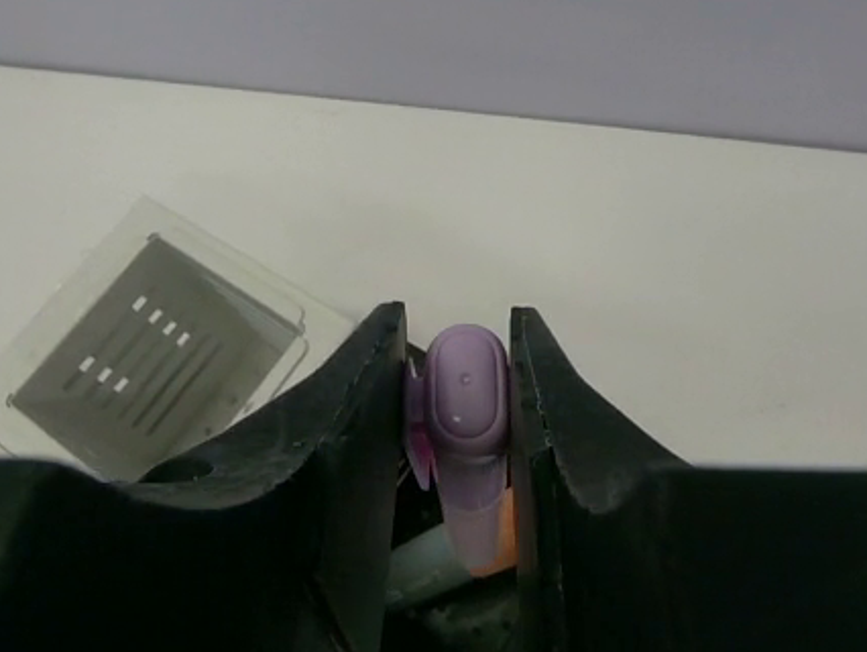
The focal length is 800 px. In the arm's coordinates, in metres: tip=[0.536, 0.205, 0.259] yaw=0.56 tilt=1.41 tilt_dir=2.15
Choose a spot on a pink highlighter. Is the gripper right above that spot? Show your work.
Pink highlighter: pixel (458, 408)
Where the gripper would land: (540, 546)
Offset right in the picture ≈ 0.002 m
Offset up in the picture ≈ -0.019 m (measured in the arm's xy plane; from this camera angle, the point appears above the landing spot)
Picture right, in the arm's axes = (cos(yaw), sin(yaw)) = (cos(0.56), sin(0.56)) = (0.847, 0.531)
Picture up, in the arm's axes = (-sin(yaw), cos(yaw)) = (-0.531, 0.847)
Move = offset right · picture right + offset up · picture up = 0.002 · (0.847, 0.531) + (-0.019) · (-0.531, 0.847) = (0.012, -0.015) m
Goal = tip + move = (0.536, 0.205) + (0.012, -0.015) = (0.548, 0.190) m
Length of the move = √(0.012² + (-0.015)²) = 0.019 m
Lined up (within 0.02 m)? 0.019 < 0.02, so yes
